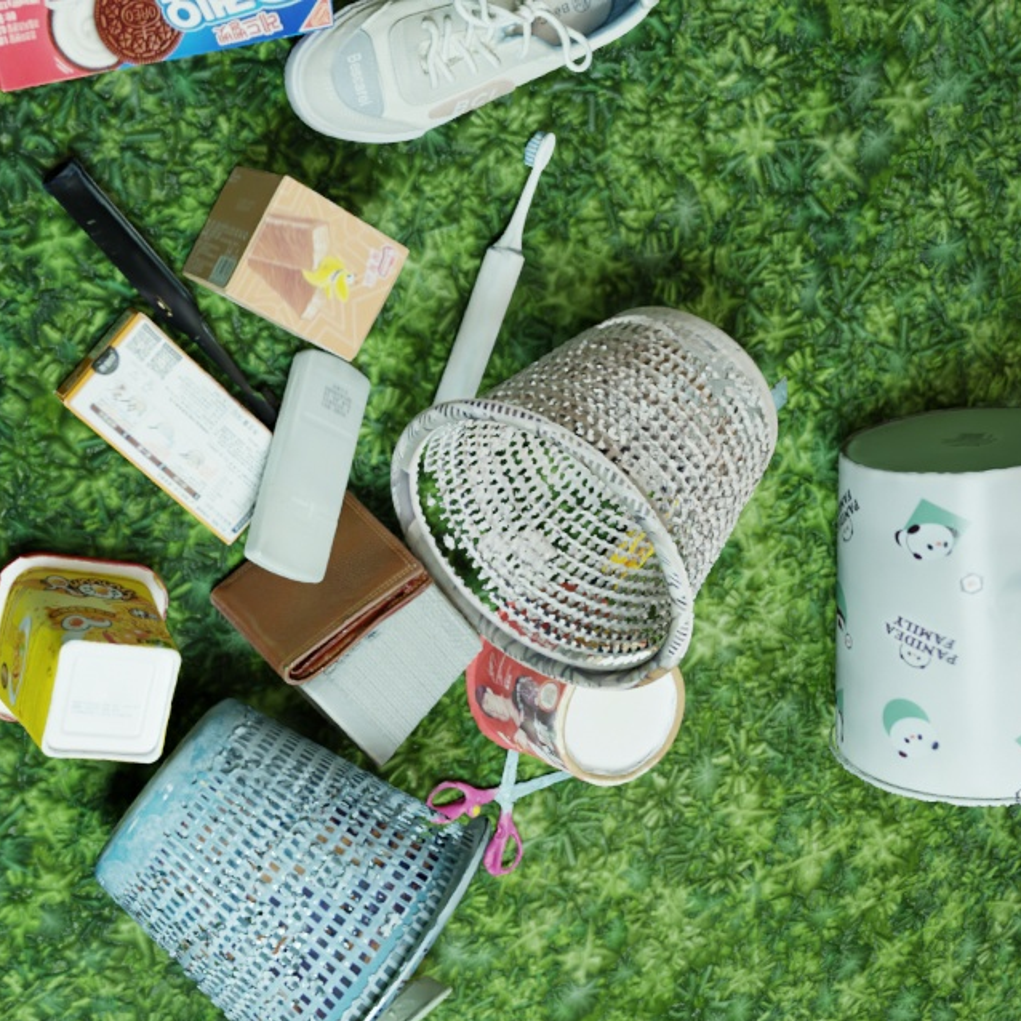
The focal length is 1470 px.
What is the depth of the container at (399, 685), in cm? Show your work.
Opposite edges: (339, 728), (466, 621)
Physical size across the line of sight ~ 11.6 cm
Apparent size = sqrt((466 - 339)**2 + (728 - 621)**2) = 166 px
Depth = focal length * physical size / apparent size = 1470 * 11.6 / 166 = 102.7 cm
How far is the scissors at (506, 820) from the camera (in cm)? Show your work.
Opposite edges: (557, 771), (494, 876)
Physical size across the line of sight ~ 9.6 cm
Apparent size = sqrt((557 - 494)**2 + (876 - 771)**2) = 122 px
Depth = focal length * physical size / apparent size = 1470 * 9.6 / 122 = 115.7 cm
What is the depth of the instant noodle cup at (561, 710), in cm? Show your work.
Opposite edges: (465, 684), (683, 719)
Physical size across the line of sight ~ 16.2 cm
Apparent size = sqrt((683 - 465)**2 + (719 - 684)**2) = 221 px
Depth = focal length * physical size / apparent size = 1470 * 16.2 / 221 = 107.8 cm
